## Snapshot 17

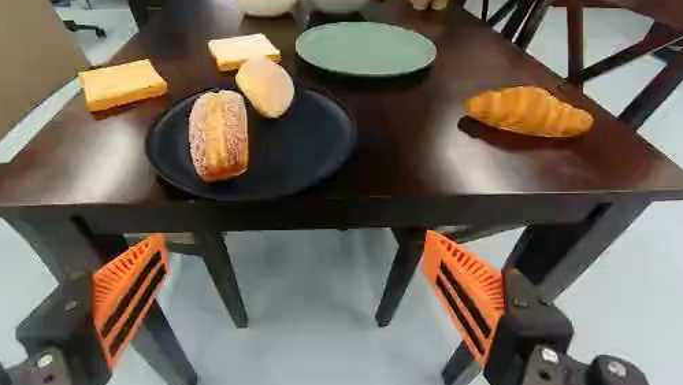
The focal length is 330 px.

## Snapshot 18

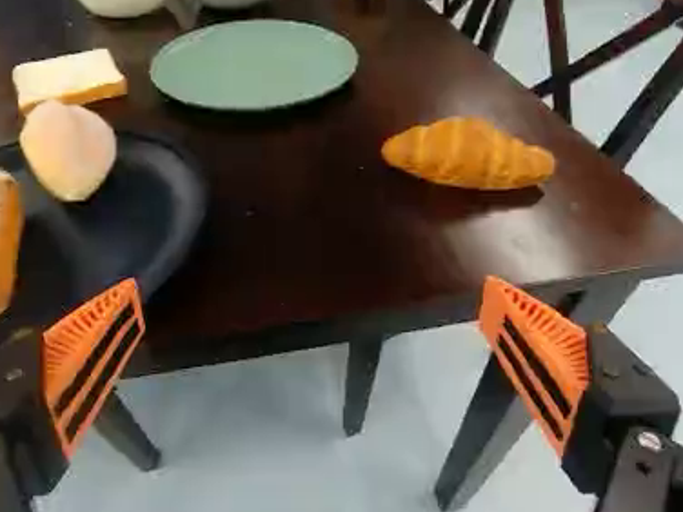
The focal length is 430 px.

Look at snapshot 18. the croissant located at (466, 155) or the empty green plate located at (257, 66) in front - The croissant
